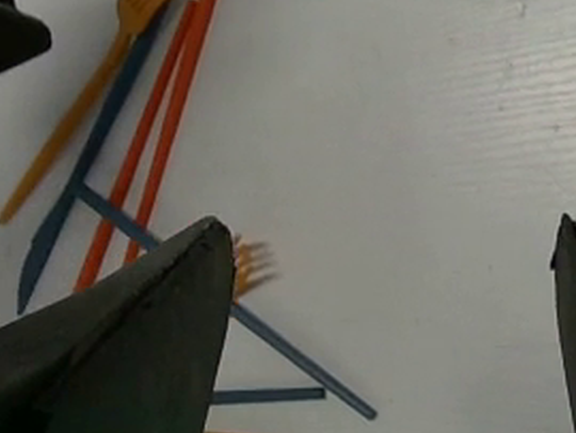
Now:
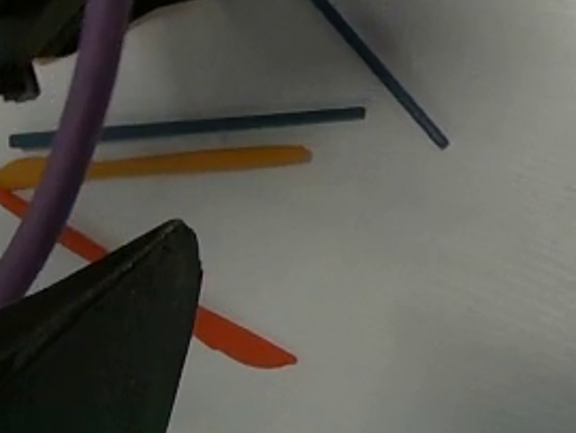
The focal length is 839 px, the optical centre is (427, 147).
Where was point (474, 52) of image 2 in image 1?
[389, 256]
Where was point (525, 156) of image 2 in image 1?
[456, 330]
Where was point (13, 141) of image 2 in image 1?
out of view
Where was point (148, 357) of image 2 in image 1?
on the gripper
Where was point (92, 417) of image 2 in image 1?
on the gripper
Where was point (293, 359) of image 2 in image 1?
out of view
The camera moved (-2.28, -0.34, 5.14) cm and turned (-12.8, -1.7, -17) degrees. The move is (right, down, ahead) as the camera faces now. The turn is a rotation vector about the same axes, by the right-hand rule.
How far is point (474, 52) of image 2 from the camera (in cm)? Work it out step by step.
Same point in image 1: (389, 256)
Lens distortion: small
Corrected for the turn = (389, 256) rotated by (12.8, 1.7, 17) degrees = (411, 58)
Disparity in x = 411 - 474 = -63 px
Pixels from centre = 411 - 427 = -16 px
Depth = (focal length * move right - pixels from centre * move ahead) / disparity = (839 * (-2.28) - (-16) * 5.14) / (-63) = (-1912.92 - (-82.24)) / (-63) = -1830.68 / (-63) = 29.1 cm
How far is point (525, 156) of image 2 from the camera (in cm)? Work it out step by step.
Same point in image 1: (456, 330)
Lens distortion: small
Corrected for the turn = (456, 330) rotated by (12.8, 1.7, 17) degrees = (453, 147)
Disparity in x = 453 - 525 = -72 px
Pixels from centre = 453 - 427 = 26 px
Depth = (focal length * move right - pixels from centre * move ahead) / disparity = (839 * (-2.28) - 26 * 5.14) / (-72) = (-1912.92 - 133.64) / (-72) = -2046.56 / (-72) = 28.4 cm
